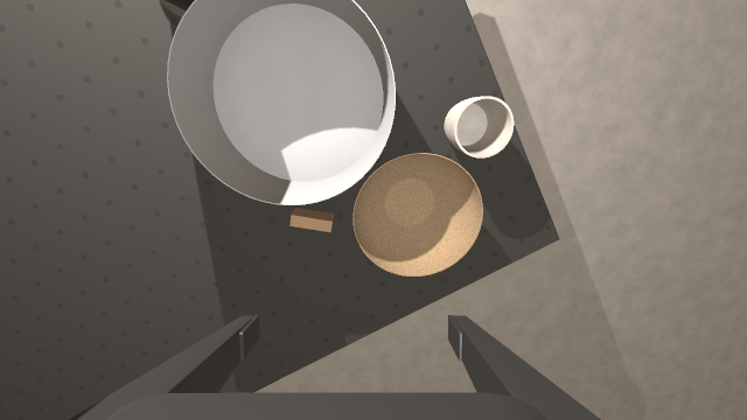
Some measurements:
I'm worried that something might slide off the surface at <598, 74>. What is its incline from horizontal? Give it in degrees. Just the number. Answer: 0
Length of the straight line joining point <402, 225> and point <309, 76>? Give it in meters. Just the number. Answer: 0.249
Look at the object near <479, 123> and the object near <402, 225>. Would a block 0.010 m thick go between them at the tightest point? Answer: yes
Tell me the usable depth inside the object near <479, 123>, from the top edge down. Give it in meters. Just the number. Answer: 0.065
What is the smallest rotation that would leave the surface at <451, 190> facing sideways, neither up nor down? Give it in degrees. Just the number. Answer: 41
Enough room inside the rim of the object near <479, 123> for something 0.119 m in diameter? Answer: no
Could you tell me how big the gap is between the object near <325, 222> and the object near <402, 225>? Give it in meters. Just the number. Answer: 0.039
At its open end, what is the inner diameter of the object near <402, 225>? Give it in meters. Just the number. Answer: 0.168
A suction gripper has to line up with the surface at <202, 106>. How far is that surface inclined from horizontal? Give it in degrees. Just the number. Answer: 87
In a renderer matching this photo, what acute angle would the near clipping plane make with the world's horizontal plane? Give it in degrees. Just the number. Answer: 18
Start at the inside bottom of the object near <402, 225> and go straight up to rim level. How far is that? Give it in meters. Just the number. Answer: 0.071
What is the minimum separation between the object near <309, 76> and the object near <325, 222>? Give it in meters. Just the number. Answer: 0.038
